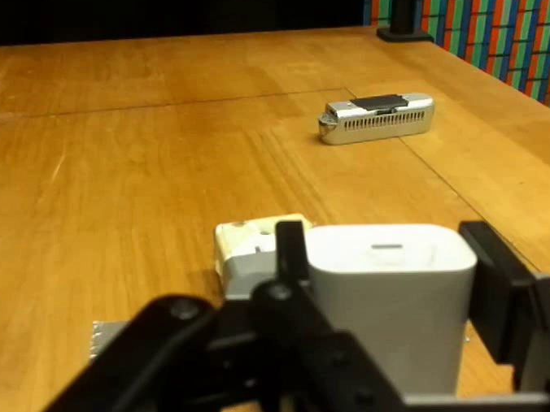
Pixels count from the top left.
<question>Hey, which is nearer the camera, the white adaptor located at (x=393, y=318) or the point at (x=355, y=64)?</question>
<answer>Out of the white adaptor located at (x=393, y=318) and the point at (x=355, y=64), closest to the camera is the white adaptor located at (x=393, y=318).</answer>
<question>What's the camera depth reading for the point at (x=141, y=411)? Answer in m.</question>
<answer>The point at (x=141, y=411) sits 0.091 m from the camera.</answer>
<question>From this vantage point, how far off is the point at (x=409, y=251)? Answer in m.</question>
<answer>The camera's distance to the point at (x=409, y=251) comes out to 0.152 m.</answer>
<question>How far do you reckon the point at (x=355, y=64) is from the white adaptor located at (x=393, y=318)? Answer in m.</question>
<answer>As the crow flies, the point at (x=355, y=64) to the white adaptor located at (x=393, y=318) is 0.488 m.</answer>
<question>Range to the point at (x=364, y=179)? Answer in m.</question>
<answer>The z-distance from the camera to the point at (x=364, y=179) is 0.379 m.</answer>
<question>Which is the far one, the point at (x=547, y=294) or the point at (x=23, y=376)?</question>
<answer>Out of the point at (x=547, y=294) and the point at (x=23, y=376), the one further from the camera is the point at (x=23, y=376).</answer>
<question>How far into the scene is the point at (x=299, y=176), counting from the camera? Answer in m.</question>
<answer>The range from the camera to the point at (x=299, y=176) is 0.382 m.</answer>
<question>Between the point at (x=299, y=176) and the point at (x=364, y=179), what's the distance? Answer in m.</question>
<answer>The point at (x=299, y=176) and the point at (x=364, y=179) sit about 0.041 m from each other.</answer>
